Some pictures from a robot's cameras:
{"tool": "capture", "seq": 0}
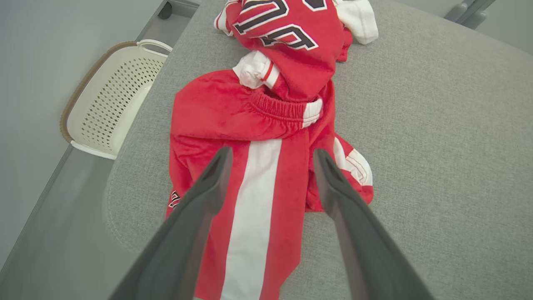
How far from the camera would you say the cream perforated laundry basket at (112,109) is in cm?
Roughly 53.1cm

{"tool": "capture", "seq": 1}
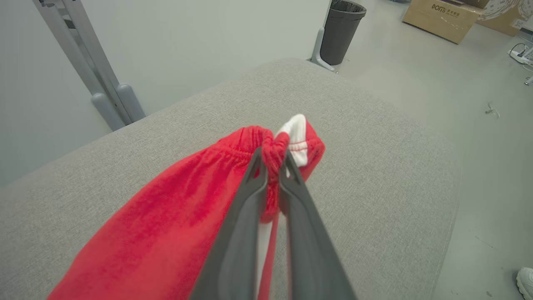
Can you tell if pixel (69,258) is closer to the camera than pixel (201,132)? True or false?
True

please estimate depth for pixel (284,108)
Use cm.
Roughly 40.1cm

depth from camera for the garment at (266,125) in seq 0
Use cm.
Roughly 18.6cm

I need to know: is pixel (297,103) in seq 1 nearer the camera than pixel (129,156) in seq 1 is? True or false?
False

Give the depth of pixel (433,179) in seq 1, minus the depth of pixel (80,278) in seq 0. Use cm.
-7.5cm

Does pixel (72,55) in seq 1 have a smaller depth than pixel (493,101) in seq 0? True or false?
False

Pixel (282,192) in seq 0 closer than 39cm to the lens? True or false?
True

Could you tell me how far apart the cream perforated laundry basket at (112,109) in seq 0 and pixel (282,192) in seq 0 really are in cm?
Roughly 56.6cm

